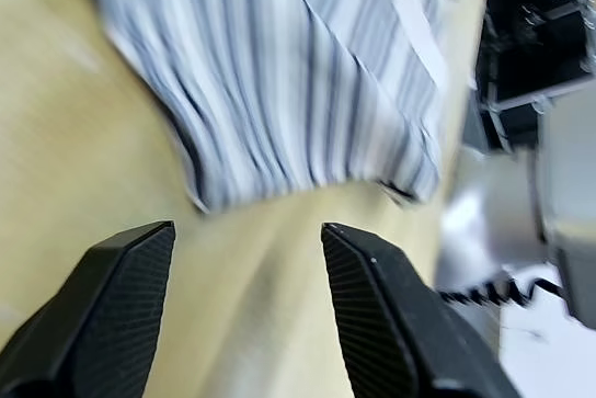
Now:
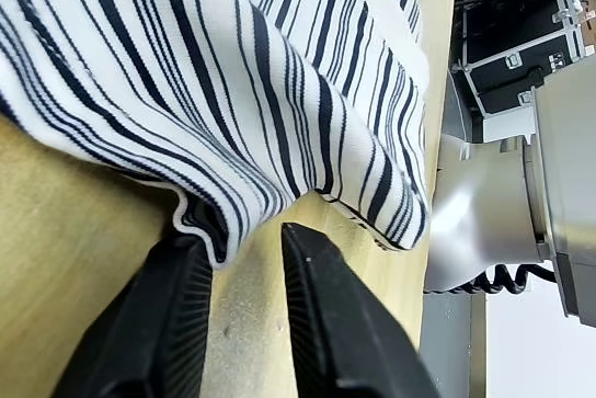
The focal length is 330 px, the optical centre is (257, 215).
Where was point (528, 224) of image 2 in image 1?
[533, 227]
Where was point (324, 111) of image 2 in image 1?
[359, 90]
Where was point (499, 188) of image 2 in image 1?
[507, 192]
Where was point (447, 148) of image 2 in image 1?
[464, 157]
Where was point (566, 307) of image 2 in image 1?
[565, 304]
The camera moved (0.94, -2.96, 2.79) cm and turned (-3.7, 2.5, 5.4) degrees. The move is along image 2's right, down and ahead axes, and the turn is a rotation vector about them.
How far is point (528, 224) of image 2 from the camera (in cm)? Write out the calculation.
Match in image 1: (533, 227)
Lens distortion: small
With the camera's turn undone = (533, 227) rotated by (3.7, -2.5, -5.4) degrees = (509, 181)
Shift in y = 181 - 224 = -43 px
Pixels from centre = 181 - 215 = -34 px
Depth = (focal length * move down - pixels from centre * move ahead) / shift = (330 * (-2.96) - (-34) * 2.79) / (-43) = (-976.8 - (-94.86)) / (-43) = -881.94 / (-43) = 20.5 cm
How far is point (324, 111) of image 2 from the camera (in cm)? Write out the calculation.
Match in image 1: (359, 90)
Lens distortion: small
With the camera's turn undone = (359, 90) rotated by (3.7, -2.5, -5.4) degrees = (333, 58)
Shift in y = 58 - 111 = -53 px
Pixels from centre = 58 - 215 = -157 px
Depth = (focal length * move down - pixels from centre * move ahead) / shift = (330 * (-2.96) - (-157) * 2.79) / (-53) = (-976.8 - (-438.03)) / (-53) = -538.77 / (-53) = 10.2 cm
